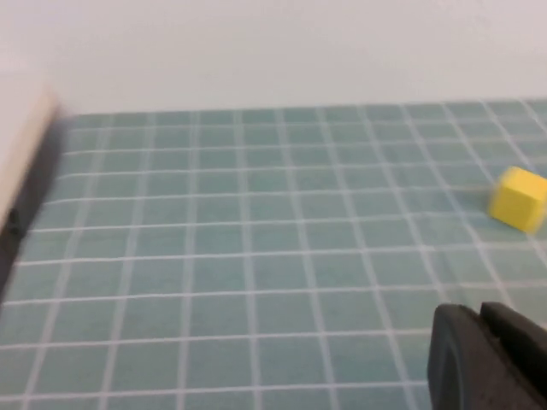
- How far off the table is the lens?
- Around 29.7 cm.
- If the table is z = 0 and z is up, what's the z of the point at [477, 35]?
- Around 7.9 cm.
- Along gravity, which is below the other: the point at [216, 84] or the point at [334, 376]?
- The point at [334, 376].
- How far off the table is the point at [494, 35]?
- Around 7.9 cm.
